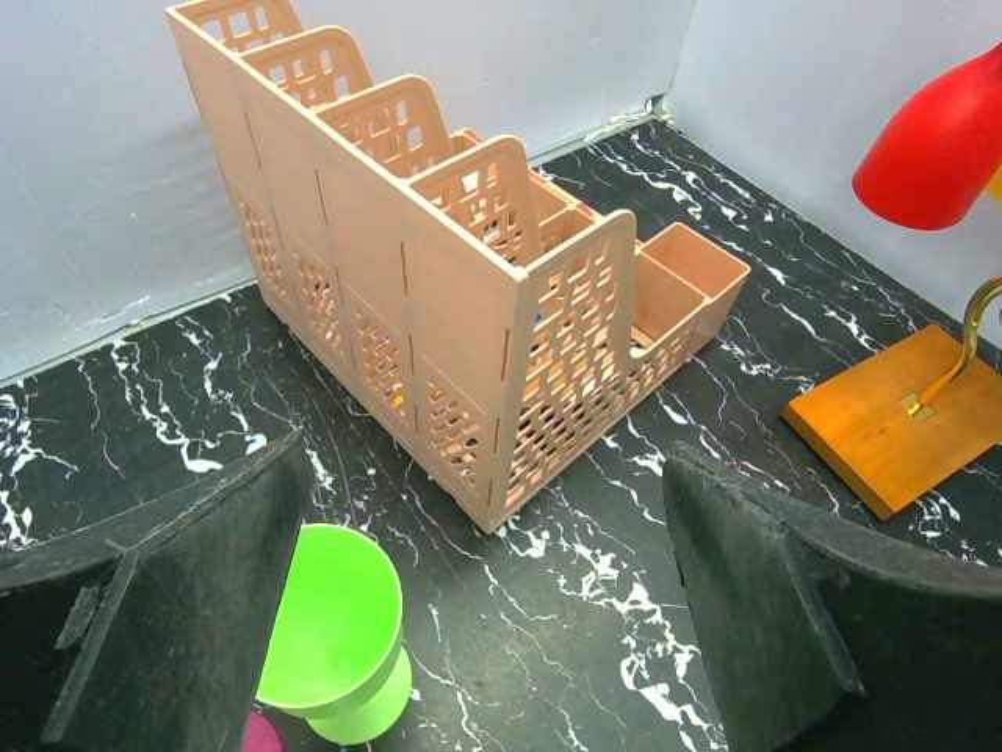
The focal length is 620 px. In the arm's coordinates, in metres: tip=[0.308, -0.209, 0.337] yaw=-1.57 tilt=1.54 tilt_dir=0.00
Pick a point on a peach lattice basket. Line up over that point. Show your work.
Peach lattice basket: at (498, 320)
Where the gripper would land: (451, 710)
Gap right in the image ~ 0.011 m
Gap up in the image ~ 0.122 m
Image right, in the arm's axes = (cos(yaw), sin(yaw)) = (cos(-1.57), sin(-1.57)) = (0.001, -1.000)
Image up, in the arm's axes = (-sin(yaw), cos(yaw)) = (1.000, 0.001)
Move = gap right * image right + gap up * image up = 0.011 * (0.001, -1.000) + 0.122 * (1.000, 0.001) = (0.122, -0.011) m
Target = tip + move = (0.308, -0.209) + (0.122, -0.011) = (0.430, -0.220) m
Length of the move = sqrt(0.122**2 + (-0.011)**2) = 0.122 m
Lined up to begin with (within 0.02 m)? 0.122 >= 0.02, so no
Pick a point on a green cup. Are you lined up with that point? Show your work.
Green cup: at (338, 567)
Where the gripper would land: (451, 710)
Gap right in the image ~ -0.061 m
Gap up in the image ~ 0.036 m
Image right, in the arm's axes = (cos(yaw), sin(yaw)) = (cos(-1.57), sin(-1.57)) = (0.001, -1.000)
Image up, in the arm's axes = (-sin(yaw), cos(yaw)) = (1.000, 0.001)
Move = gap right * image right + gap up * image up = -0.061 * (0.001, -1.000) + 0.036 * (1.000, 0.001) = (0.036, 0.061) m
Target = tip + move = (0.308, -0.209) + (0.036, 0.061) = (0.344, -0.148) m
Length of the move = sqrt(0.036**2 + 0.061**2) = 0.071 m
Lined up (within 0.02 m)? 0.071 >= 0.02, so no
